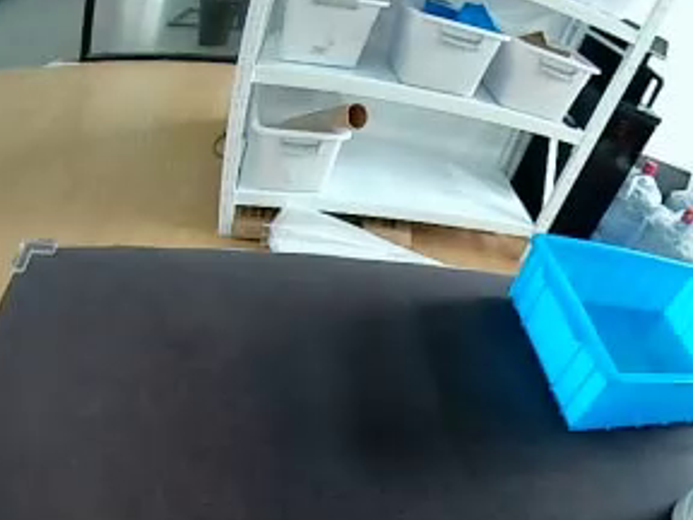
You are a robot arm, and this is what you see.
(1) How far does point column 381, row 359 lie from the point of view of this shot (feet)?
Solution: ~1.2 ft
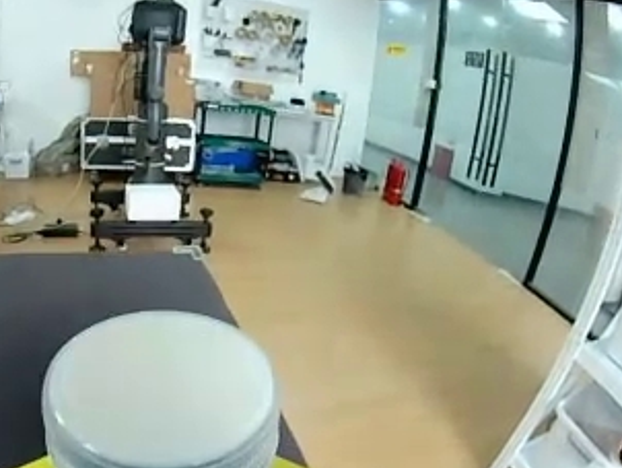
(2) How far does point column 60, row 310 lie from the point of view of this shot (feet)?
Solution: ~1.3 ft
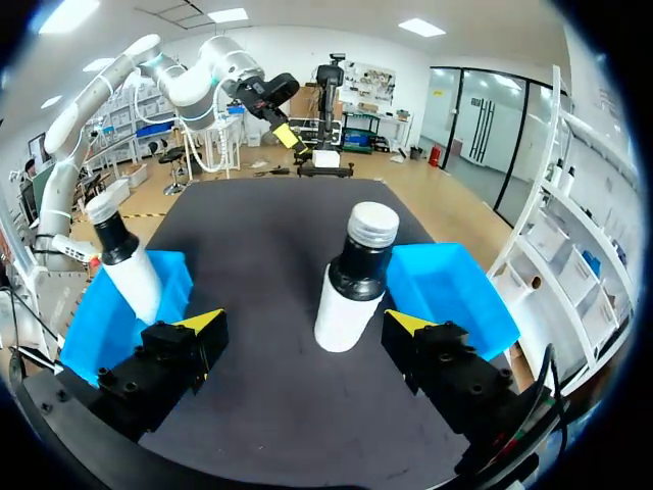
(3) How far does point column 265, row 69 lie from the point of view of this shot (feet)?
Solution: ~9.7 ft
